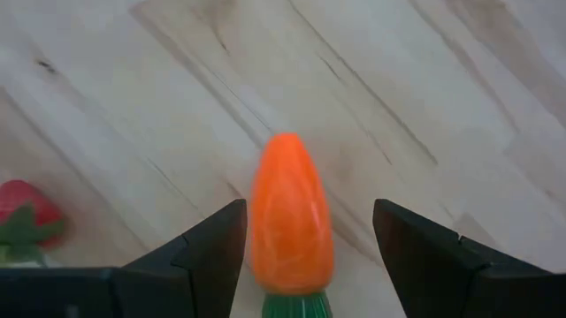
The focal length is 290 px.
Q: How far the fingers are from the orange toy carrot located at (292,233)? Roughly is fine. Tell me briefly.
A: That's about 0.02 m.
Q: Does the end effector need a leftward or rightward shift to align with the small strawberry located at (32,223)? Tell me briefly.
A: That's left.
